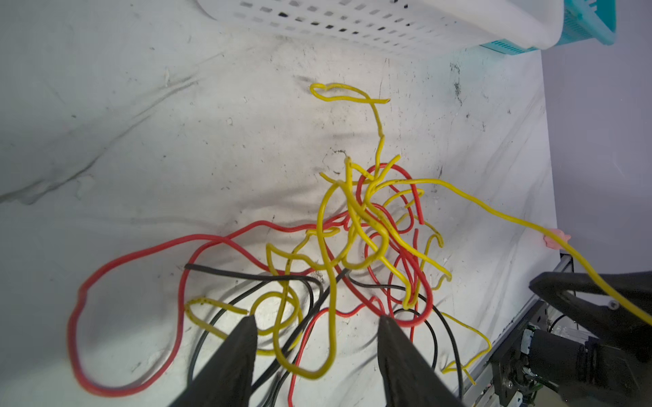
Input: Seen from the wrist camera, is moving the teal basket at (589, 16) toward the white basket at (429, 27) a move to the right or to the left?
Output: left
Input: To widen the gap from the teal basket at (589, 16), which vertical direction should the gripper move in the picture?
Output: down
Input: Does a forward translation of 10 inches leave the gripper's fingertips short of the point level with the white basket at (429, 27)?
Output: no
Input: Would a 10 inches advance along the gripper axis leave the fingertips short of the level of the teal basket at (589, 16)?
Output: no
